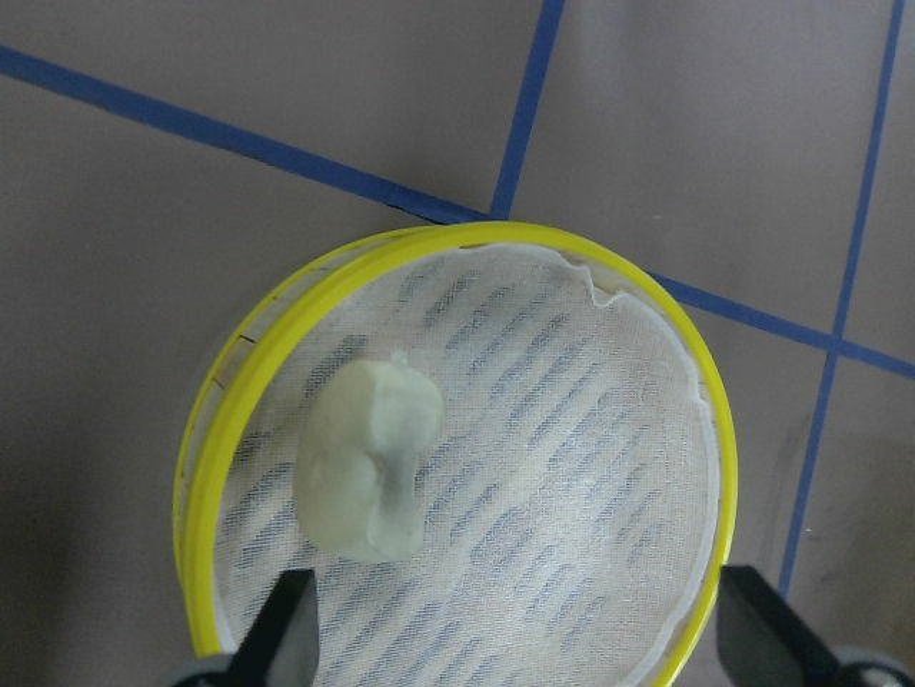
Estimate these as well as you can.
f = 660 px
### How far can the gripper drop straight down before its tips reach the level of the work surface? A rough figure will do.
5 in

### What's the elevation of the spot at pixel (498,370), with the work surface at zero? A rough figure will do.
1 in

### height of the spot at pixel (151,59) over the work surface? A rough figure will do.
0 in

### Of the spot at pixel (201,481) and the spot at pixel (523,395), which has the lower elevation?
The spot at pixel (523,395)

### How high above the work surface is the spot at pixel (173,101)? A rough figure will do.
0 in

